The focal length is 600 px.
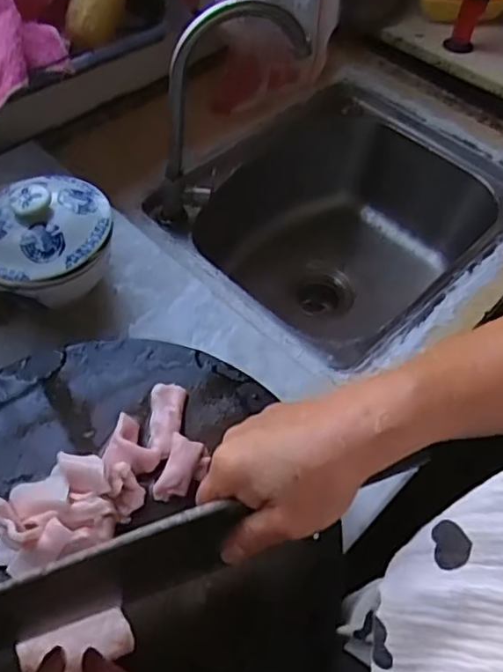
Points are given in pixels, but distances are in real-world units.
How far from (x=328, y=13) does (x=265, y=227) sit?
34.1 centimetres

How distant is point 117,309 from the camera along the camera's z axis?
0.604 m

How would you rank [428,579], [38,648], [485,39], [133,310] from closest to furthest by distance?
[428,579]
[38,648]
[133,310]
[485,39]

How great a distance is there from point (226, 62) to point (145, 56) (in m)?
0.160

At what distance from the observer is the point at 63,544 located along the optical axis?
41.2cm

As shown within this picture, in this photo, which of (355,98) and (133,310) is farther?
(355,98)

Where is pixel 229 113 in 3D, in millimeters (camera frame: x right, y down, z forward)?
(-33, -342, 902)

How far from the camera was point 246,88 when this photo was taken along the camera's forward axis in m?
0.931

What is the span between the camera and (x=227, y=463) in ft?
1.070

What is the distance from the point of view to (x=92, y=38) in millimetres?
672

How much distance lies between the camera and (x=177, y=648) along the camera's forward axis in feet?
1.361

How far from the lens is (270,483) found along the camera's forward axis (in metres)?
0.317

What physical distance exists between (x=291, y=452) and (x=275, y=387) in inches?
9.89

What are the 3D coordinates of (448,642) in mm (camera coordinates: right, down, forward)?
(89, 138, 283)

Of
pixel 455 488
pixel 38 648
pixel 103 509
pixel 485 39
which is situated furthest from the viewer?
pixel 485 39

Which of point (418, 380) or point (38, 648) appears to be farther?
point (38, 648)

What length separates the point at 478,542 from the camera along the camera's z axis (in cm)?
28.7

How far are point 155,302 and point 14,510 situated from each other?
0.251 m

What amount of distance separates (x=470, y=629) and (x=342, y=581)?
0.202 meters

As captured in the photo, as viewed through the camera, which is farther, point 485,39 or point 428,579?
point 485,39

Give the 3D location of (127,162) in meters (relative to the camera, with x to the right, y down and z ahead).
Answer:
(-0.208, -0.292, 0.984)

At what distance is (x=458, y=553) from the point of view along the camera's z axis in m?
0.292

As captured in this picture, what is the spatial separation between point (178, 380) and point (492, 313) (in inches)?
16.46
